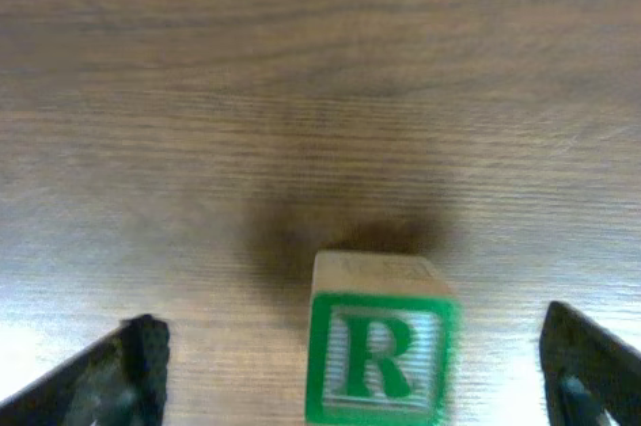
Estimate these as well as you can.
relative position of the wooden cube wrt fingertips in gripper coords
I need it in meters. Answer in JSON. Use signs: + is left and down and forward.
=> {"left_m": -0.010, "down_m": -0.009, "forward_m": -0.004}
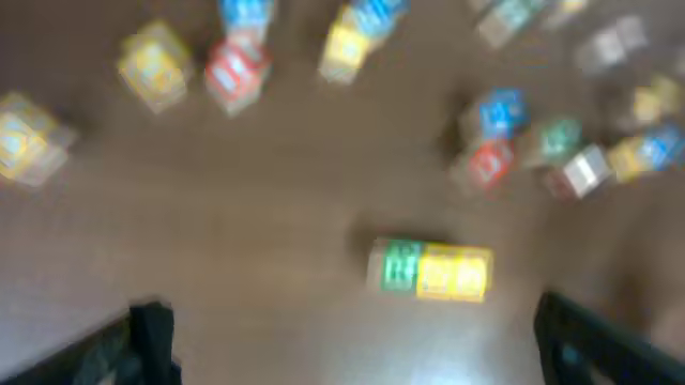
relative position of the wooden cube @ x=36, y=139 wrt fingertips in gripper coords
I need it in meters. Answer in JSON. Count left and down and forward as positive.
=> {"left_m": 0.187, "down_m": -0.009, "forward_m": 0.133}
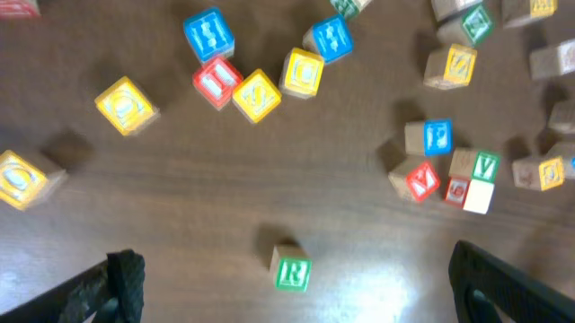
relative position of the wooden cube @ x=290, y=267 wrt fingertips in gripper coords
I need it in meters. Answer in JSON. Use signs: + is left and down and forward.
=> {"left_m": -0.003, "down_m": 0.131, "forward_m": 0.125}
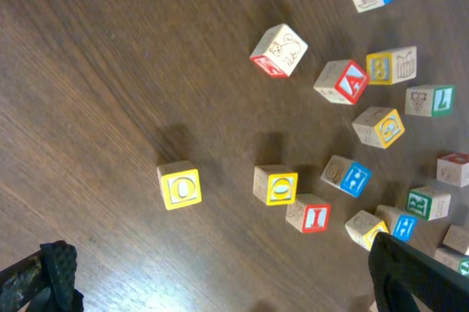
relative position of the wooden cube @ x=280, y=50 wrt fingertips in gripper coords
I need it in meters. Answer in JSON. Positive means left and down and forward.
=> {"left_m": -0.054, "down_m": -0.049, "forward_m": 0.172}
